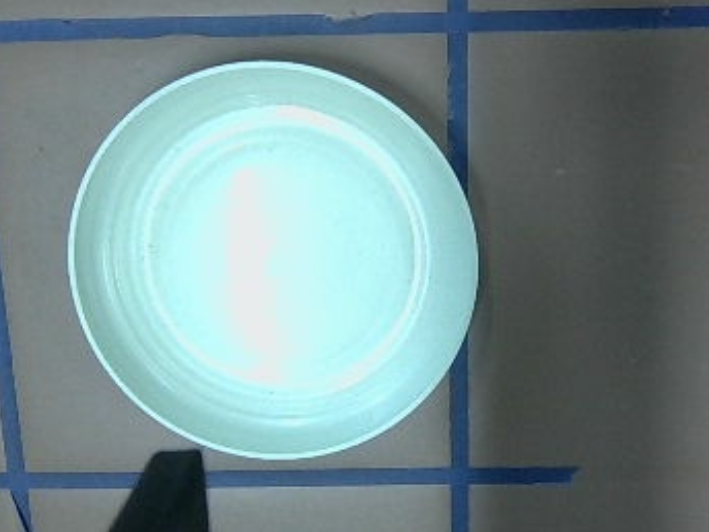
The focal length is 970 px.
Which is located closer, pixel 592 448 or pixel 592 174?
pixel 592 174

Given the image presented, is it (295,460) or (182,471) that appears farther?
(295,460)

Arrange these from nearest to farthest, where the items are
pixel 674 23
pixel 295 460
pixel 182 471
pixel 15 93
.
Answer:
pixel 182 471 < pixel 674 23 < pixel 15 93 < pixel 295 460

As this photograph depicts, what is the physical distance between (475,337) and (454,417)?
4.6cm

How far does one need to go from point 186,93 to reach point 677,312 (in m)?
0.264

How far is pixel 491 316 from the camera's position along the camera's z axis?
0.489 meters

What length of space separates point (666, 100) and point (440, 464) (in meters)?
0.221

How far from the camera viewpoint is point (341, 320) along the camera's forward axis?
1.601 ft

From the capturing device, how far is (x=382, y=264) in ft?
1.570

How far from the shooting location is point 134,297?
1.603 feet

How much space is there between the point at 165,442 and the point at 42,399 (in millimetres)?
68

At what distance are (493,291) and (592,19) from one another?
0.464 ft

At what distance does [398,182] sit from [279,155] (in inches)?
2.32

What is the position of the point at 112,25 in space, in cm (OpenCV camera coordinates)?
(-11.5, -11.4, 46.6)

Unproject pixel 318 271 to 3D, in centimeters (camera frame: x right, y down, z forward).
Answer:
(-1.8, 0.2, 48.3)

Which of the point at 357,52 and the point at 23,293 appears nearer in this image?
the point at 357,52

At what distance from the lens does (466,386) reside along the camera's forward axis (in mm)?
500

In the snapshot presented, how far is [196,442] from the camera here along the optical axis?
495 millimetres

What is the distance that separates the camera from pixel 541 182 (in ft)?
1.539

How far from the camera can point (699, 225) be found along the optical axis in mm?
469

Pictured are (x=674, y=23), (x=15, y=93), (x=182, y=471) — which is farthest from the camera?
(x=15, y=93)

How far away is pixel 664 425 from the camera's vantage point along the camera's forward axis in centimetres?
49.7

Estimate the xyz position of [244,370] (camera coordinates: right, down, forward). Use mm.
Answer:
(-56, 53, 498)
